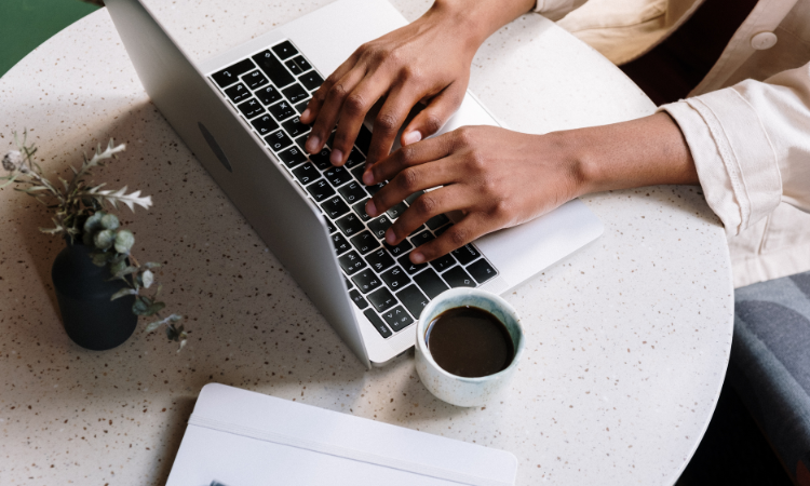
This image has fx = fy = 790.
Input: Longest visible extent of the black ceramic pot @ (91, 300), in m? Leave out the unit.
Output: 0.076
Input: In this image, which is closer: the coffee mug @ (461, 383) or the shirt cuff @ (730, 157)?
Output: coffee mug
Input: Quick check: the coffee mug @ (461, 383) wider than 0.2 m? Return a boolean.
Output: false
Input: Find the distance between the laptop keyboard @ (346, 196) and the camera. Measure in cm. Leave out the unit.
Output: 66.3
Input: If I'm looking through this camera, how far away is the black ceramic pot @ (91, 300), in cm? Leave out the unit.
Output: 54.1
